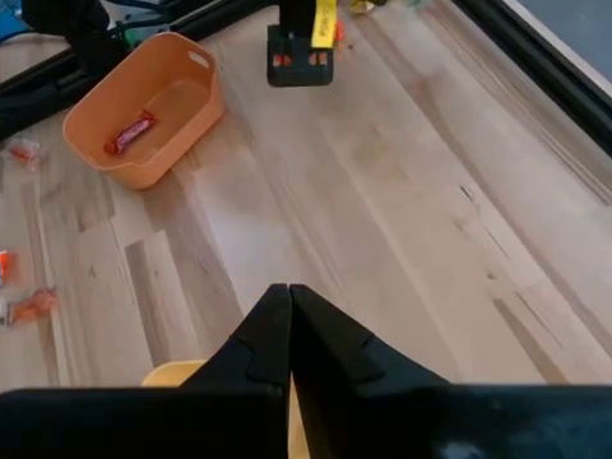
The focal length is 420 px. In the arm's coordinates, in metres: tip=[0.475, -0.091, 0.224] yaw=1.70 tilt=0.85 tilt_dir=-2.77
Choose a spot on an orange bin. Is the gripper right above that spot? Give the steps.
Orange bin: pixel (151, 109)
Where the gripper would land: (348, 386)
Error right in the picture ≈ -0.186 m
Error up in the picture ≈ 0.292 m
Picture right, in the arm's axes = (cos(yaw), sin(yaw)) = (cos(1.70), sin(1.70)) = (-0.129, 0.992)
Picture up, in the arm's axes = (-sin(yaw), cos(yaw)) = (-0.992, -0.129)
Move = error right × picture right + error up × picture up = -0.186 × (-0.129, 0.992) + 0.292 × (-0.992, -0.129) = (-0.266, -0.222) m
New position = tip + move = (0.475, -0.091) + (-0.266, -0.222) = (0.209, -0.313) m
Distance to move = √((-0.266)² + (-0.222)²) = 0.346 m
Lined up (within 0.02 m)? 0.346 ≥ 0.02, so no
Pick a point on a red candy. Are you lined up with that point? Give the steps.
Red candy: pixel (131, 131)
Where the gripper would land: (348, 386)
Error right in the picture ≈ -0.203 m
Error up in the picture ≈ 0.261 m
Picture right, in the arm's axes = (cos(yaw), sin(yaw)) = (cos(1.70), sin(1.70)) = (-0.129, 0.992)
Picture up, in the arm's axes = (-sin(yaw), cos(yaw)) = (-0.992, -0.129)
Move = error right × picture right + error up × picture up = -0.203 × (-0.129, 0.992) + 0.261 × (-0.992, -0.129) = (-0.233, -0.235) m
New position = tip + move = (0.475, -0.091) + (-0.233, -0.235) = (0.242, -0.326) m
Distance to move = √((-0.233)² + (-0.235)²) = 0.331 m
Lined up (within 0.02 m)? 0.331 ≥ 0.02, so no
